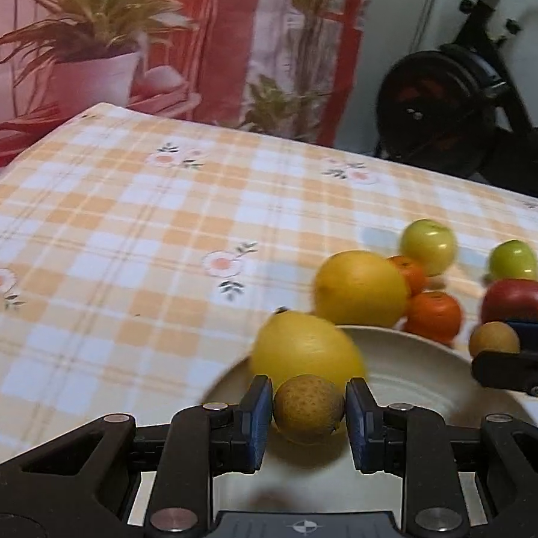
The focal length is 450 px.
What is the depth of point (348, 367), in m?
0.201
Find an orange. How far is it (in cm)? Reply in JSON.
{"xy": [434, 317], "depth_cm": 28.6}
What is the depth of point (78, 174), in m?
0.387
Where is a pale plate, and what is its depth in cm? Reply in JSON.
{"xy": [407, 368], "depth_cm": 26.0}
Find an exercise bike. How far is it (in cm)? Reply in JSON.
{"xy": [437, 102], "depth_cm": 136.2}
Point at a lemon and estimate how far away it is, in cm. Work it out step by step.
Pixel: (357, 287)
Opposite edges: (358, 324), (363, 250)
Size in the image = sqrt((363 - 358)^2 + (324 - 250)^2) = 74 px
Physical size ≈ 4.6 cm
Depth = focal length * physical size / size in the image = 450 * 4.6 / 74 = 28.0 cm
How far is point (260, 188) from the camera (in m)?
0.425
